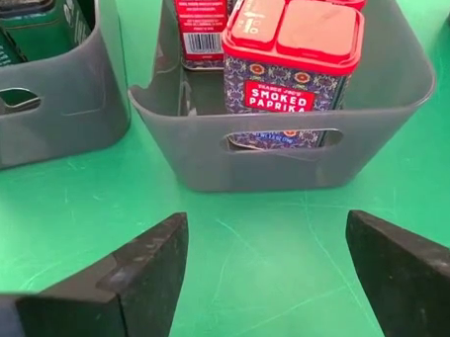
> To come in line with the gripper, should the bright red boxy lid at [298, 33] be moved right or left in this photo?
left
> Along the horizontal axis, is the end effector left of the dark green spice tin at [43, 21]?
no
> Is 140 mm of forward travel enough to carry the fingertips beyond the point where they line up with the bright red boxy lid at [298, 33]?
yes
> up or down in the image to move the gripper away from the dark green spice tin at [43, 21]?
down
